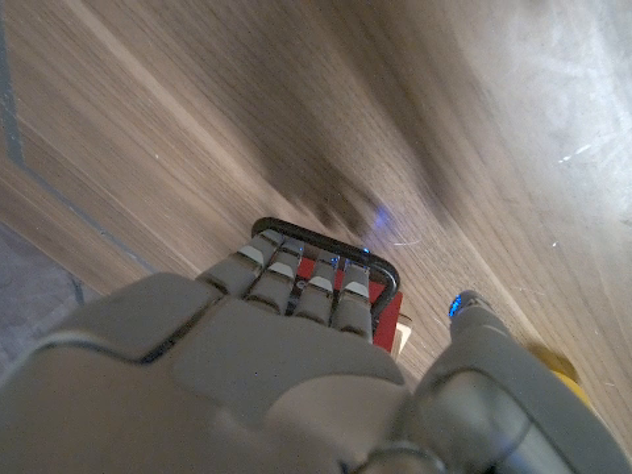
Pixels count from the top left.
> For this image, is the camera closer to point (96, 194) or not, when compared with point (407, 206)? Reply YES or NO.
NO
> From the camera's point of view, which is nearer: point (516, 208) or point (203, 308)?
point (203, 308)
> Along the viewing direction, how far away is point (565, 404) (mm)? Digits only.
50
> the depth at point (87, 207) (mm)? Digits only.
358
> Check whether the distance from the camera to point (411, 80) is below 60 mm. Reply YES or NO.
NO
